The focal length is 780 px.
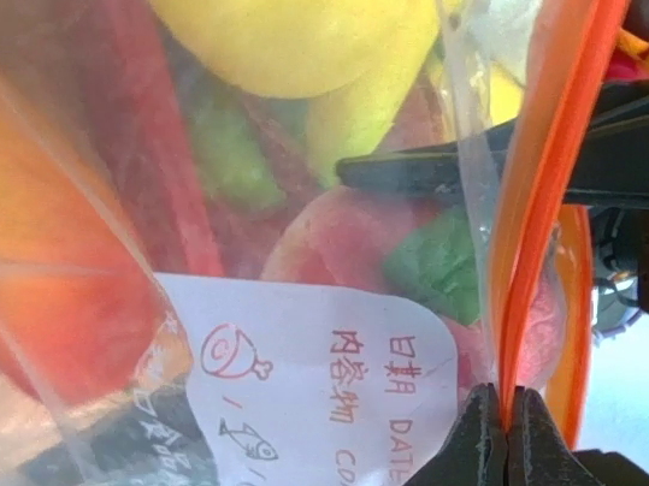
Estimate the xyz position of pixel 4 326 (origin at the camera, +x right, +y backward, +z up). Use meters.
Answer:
(-0.109, -0.306, -0.031)

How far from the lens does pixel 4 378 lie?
314 mm

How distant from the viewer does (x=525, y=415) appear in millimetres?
116

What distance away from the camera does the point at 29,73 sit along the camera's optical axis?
0.936ft

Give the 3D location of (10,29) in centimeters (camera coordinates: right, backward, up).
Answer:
(-9.6, -28.3, 6.7)

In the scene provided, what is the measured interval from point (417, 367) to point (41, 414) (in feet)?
0.673

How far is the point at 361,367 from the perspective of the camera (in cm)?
16.4

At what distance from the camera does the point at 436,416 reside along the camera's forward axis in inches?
6.11

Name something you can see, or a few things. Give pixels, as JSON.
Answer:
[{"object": "zipper", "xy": [558, 134]}]

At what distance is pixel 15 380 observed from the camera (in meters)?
0.314

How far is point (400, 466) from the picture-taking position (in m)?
0.161

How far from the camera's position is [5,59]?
0.286 metres

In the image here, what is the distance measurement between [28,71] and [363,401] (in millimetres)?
179
